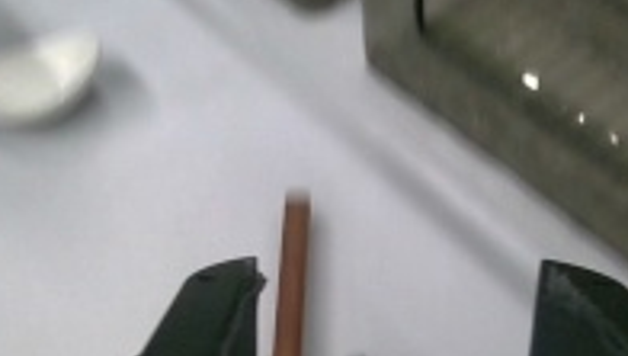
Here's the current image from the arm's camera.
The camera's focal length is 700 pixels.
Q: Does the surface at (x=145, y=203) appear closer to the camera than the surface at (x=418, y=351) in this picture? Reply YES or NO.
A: NO
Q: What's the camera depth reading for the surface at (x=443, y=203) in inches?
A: 8.6 in
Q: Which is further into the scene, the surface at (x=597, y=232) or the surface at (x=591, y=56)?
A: the surface at (x=597, y=232)
